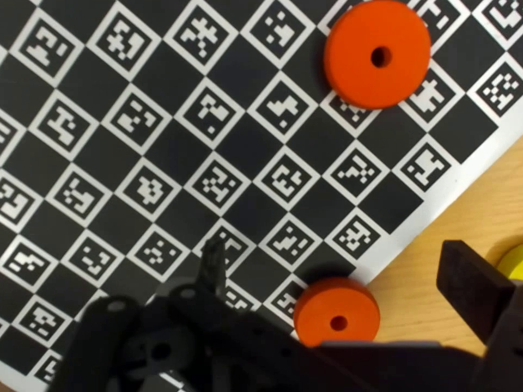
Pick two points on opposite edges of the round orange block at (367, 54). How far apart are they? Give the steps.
Real size ≈ 3.7 cm
Edges: (324, 54), (430, 54)
Size in the image = 430 - 324 = 106 px
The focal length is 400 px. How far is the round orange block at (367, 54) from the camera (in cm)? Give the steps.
Distance = focal length × real size / size in the image = 400 × 3.7 / 106 = 14.0 cm
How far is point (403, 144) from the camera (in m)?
0.159
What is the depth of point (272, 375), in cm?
7.9
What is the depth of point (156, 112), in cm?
15.4
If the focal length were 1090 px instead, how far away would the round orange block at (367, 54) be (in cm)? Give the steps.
Distance = focal length × real size / size in the image = 1090 × 3.7 / 106 = 38.0 cm
